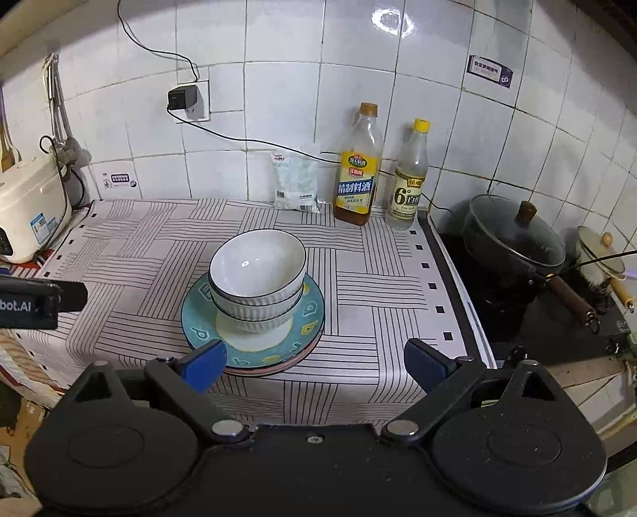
Relative to the camera, the spot at (x=537, y=169) sits at a depth of 0.581 metres.
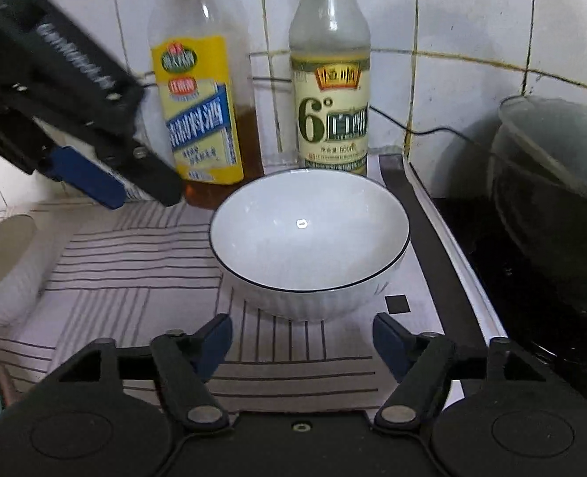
Relative to the camera, the spot at (x=352, y=355) sits at a depth of 0.182 metres.
